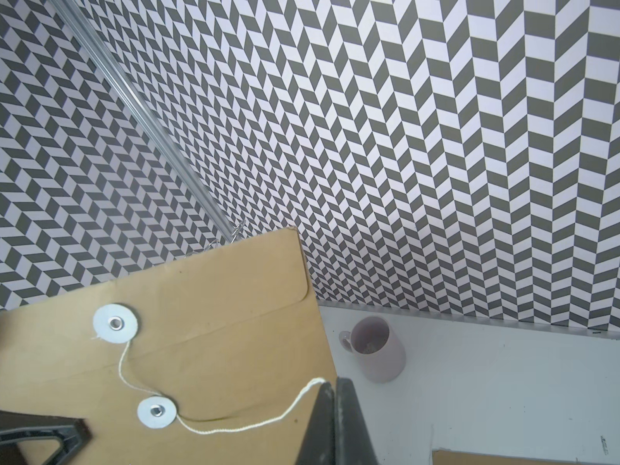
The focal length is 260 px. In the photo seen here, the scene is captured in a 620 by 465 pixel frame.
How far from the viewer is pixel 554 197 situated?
0.336 metres

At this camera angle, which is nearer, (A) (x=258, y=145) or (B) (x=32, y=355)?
(B) (x=32, y=355)

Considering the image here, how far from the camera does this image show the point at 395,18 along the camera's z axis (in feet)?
1.053

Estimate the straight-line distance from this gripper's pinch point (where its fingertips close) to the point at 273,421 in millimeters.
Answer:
104

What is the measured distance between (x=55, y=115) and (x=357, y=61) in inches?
23.84

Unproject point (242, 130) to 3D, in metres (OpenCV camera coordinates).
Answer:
(-0.142, -0.202, 0.563)

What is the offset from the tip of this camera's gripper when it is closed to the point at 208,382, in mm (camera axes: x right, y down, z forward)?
(-73, 37, 75)

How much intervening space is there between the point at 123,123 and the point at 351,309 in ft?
2.329

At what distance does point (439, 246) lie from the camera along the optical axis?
47.5 cm

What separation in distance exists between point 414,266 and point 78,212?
2.374 ft

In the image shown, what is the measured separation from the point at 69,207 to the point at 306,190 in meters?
0.500

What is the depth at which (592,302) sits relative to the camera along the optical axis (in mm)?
383

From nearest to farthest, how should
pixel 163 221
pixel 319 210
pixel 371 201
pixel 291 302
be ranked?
pixel 291 302, pixel 371 201, pixel 319 210, pixel 163 221

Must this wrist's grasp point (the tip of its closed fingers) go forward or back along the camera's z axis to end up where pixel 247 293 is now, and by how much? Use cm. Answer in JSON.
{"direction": "forward", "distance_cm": 6.8}

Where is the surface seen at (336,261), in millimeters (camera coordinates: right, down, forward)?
(71, 71, 664)

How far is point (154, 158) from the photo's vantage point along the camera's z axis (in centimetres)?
68.9

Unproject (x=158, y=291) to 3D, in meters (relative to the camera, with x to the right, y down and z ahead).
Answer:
(-0.094, 0.035, 0.163)

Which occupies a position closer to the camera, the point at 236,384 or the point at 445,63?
the point at 236,384

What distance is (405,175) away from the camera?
42.9 cm

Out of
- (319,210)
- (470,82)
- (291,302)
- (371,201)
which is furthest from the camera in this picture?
(319,210)

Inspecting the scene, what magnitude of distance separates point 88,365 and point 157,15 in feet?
1.896

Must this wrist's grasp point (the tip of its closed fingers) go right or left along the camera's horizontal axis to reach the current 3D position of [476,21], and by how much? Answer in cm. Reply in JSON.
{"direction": "right", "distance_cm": 17.3}

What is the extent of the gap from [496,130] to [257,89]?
38.1 centimetres

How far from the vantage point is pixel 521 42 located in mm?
274

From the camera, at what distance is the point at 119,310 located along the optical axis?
0.525 ft

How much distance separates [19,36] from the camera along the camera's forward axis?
19.93 inches

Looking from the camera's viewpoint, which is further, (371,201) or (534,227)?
(371,201)
